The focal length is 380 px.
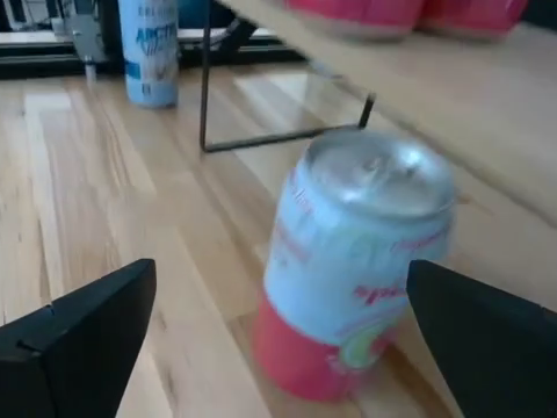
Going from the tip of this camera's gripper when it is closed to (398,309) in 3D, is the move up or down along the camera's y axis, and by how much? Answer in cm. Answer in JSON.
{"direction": "down", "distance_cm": 2.0}

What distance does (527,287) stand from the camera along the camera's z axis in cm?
28.5

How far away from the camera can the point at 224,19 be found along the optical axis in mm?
544

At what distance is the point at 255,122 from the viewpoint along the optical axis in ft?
1.40

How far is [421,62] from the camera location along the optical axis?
0.17 meters

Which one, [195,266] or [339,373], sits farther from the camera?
[195,266]

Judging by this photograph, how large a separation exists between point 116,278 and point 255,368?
137mm

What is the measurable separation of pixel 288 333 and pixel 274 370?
0.126 ft

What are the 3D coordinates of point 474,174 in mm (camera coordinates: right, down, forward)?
(202, -36, 404)

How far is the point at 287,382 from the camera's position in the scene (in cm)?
18.7

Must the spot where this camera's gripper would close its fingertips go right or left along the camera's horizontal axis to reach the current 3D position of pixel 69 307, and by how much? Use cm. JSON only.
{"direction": "left", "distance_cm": 4.3}

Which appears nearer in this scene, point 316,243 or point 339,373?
point 316,243

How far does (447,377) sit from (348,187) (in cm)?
6.5

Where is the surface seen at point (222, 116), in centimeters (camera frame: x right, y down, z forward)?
(-6.5, -10.5, 42.5)

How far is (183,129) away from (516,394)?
0.37 metres

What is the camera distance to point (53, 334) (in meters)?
0.06

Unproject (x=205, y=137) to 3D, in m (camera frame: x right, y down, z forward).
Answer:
(-0.072, -0.070, 0.368)

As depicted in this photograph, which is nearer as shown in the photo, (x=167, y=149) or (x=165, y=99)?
(x=167, y=149)

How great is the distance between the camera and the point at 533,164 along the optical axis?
114 mm

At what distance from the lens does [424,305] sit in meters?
0.10

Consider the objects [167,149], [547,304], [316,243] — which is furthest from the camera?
[167,149]

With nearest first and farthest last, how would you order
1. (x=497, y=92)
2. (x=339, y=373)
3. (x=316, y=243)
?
1. (x=316, y=243)
2. (x=497, y=92)
3. (x=339, y=373)

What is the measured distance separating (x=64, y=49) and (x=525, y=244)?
0.56 metres

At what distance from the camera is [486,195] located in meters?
0.38

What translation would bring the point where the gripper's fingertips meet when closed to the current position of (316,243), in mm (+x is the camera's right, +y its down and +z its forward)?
(10, -8, 20)

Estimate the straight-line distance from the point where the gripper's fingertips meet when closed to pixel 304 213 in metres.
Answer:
0.03

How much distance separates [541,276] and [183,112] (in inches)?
14.45
